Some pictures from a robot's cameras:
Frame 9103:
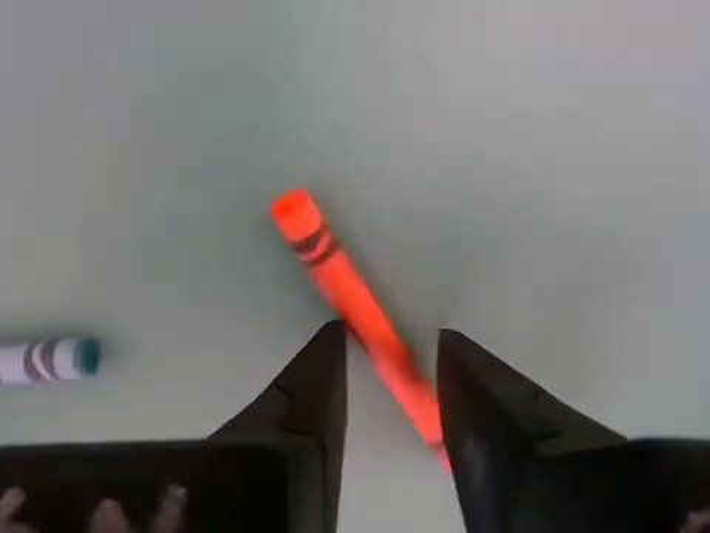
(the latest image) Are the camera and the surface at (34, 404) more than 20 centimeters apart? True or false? false
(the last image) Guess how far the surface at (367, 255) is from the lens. ~10.1 centimeters
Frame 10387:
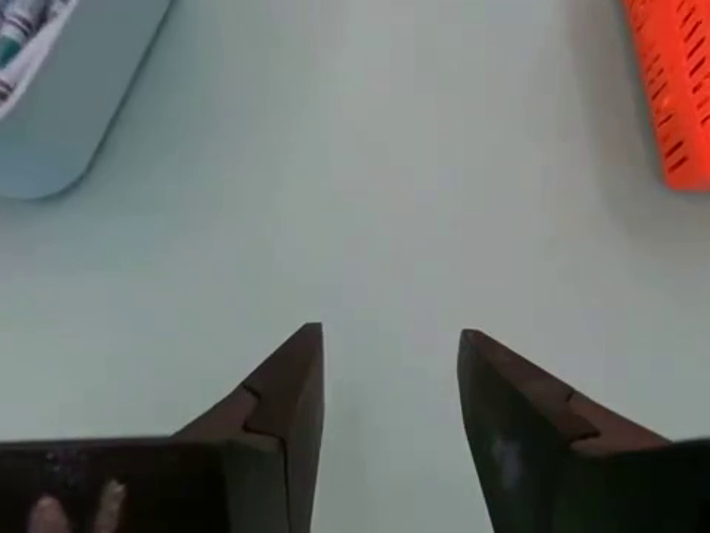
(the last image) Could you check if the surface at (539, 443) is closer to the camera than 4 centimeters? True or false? false
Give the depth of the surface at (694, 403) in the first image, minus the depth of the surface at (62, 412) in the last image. -4.5 centimeters
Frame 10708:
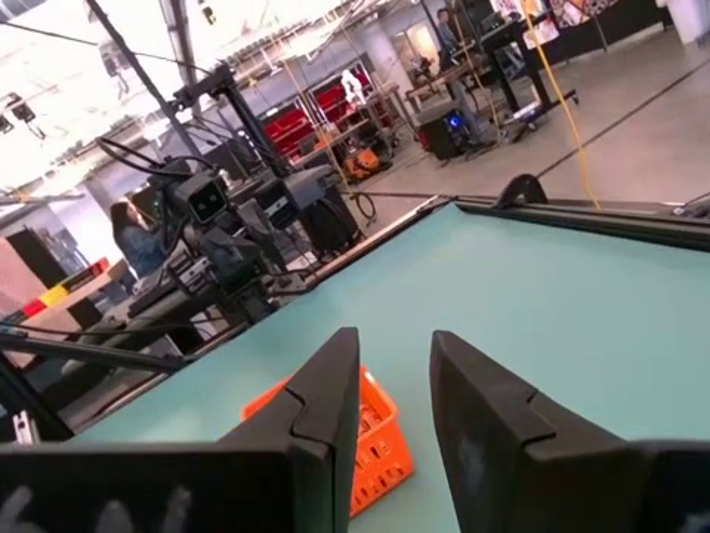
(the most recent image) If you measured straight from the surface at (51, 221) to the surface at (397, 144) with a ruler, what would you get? ~337.0 centimeters
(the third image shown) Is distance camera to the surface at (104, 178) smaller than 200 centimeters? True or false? false
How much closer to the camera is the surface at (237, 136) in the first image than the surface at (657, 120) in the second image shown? 11.4 centimeters
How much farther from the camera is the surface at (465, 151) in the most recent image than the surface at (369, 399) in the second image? 442.0 centimeters
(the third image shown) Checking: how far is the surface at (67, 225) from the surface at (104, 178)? ~51.6 centimeters
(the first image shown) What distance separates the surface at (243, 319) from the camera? ~10.7 centimeters
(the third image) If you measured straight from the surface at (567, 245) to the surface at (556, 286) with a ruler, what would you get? ~8.2 centimeters
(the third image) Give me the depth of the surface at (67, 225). ~409.2 centimeters
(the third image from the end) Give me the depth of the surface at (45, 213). ~9.6 centimeters
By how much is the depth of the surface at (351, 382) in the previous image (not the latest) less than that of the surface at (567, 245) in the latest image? 33.9 centimeters
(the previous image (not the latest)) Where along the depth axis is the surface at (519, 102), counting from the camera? ~21.1 centimeters
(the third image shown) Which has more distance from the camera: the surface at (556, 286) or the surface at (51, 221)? the surface at (51, 221)
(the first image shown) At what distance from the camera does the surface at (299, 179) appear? ~9.4 centimeters
